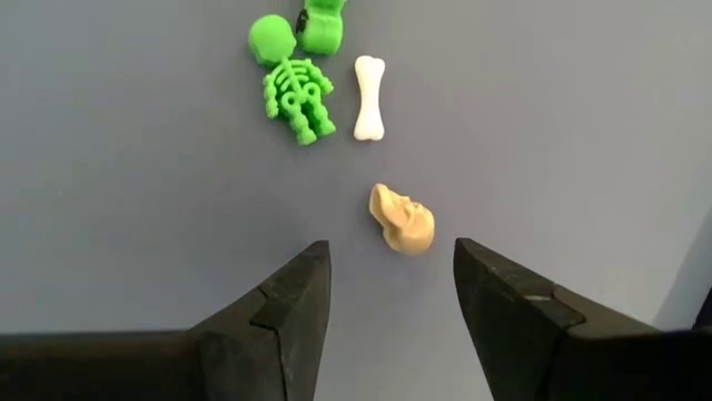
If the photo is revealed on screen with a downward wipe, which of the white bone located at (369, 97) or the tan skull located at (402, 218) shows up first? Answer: the white bone
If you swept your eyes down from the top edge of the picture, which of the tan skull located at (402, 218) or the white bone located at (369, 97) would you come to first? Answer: the white bone
